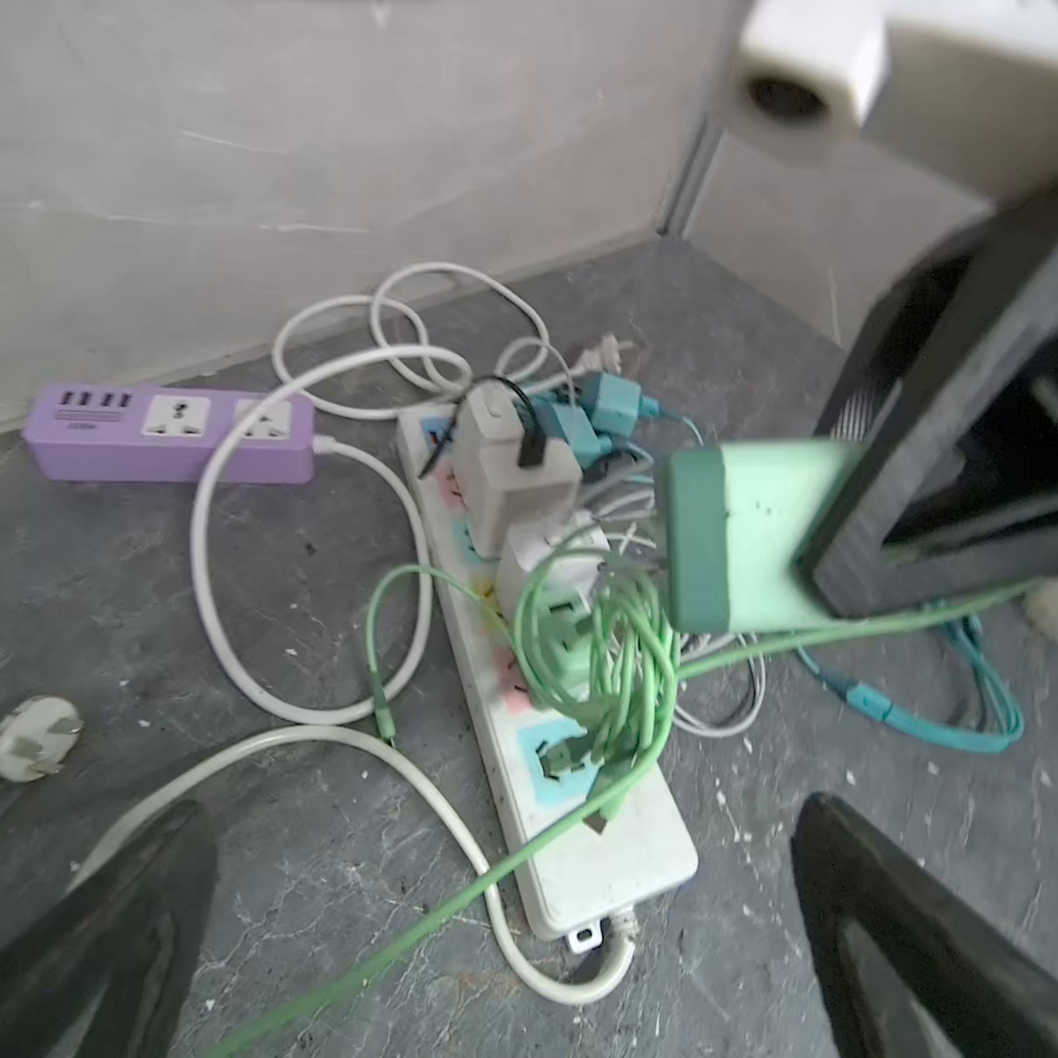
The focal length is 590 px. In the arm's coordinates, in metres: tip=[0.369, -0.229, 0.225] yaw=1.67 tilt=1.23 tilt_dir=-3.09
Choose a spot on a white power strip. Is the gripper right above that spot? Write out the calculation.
White power strip: pixel (592, 872)
Where the gripper would land: (427, 1005)
Error right in the image ≈ 0.067 m
Error up in the image ≈ 0.041 m
Image right, in the arm's axes = (cos(yaw), sin(yaw)) = (cos(1.67), sin(1.67)) = (-0.099, 0.995)
Image up, in the arm's axes = (-sin(yaw), cos(yaw)) = (-0.995, -0.099)
Move = error right × image right + error up × image up = 0.067 × (-0.099, 0.995) + 0.041 × (-0.995, -0.099) = (-0.047, 0.063) m
New position = tip + move = (0.369, -0.229) + (-0.047, 0.063) = (0.322, -0.166) m
Distance to move = √((-0.047)² + 0.063²) = 0.079 m
Lined up (within 0.02 m)? 0.079 ≥ 0.02, so no
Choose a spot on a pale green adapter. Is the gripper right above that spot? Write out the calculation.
Pale green adapter: pixel (740, 497)
Where the gripper would land: (427, 1005)
Error right in the image ≈ 0.050 m
Error up in the image ≈ 0.062 m
Image right, in the arm's axes = (cos(yaw), sin(yaw)) = (cos(1.67), sin(1.67)) = (-0.099, 0.995)
Image up, in the arm's axes = (-sin(yaw), cos(yaw)) = (-0.995, -0.099)
Move = error right × image right + error up × image up = 0.050 × (-0.099, 0.995) + 0.062 × (-0.995, -0.099) = (-0.067, 0.044) m
New position = tip + move = (0.369, -0.229) + (-0.067, 0.044) = (0.302, -0.185) m
Distance to move = √((-0.067)² + 0.044²) = 0.080 m
Lined up (within 0.02 m)? 0.080 ≥ 0.02, so no
